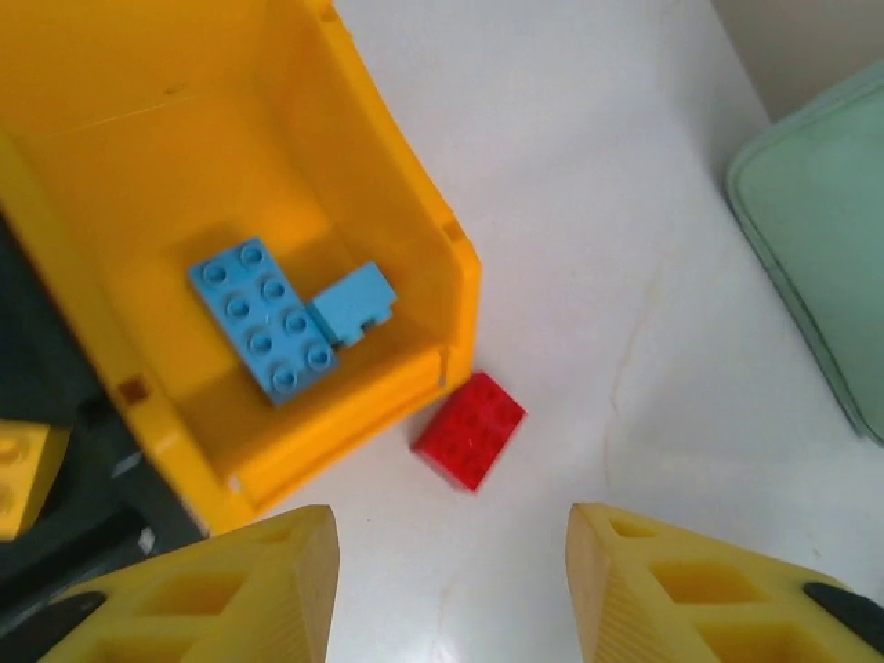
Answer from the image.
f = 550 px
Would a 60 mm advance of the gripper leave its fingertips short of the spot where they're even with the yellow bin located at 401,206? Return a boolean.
true
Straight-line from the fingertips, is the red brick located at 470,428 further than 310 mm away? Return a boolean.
false
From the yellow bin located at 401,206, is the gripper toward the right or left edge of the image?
right
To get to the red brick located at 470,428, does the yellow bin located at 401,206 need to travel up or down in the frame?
down
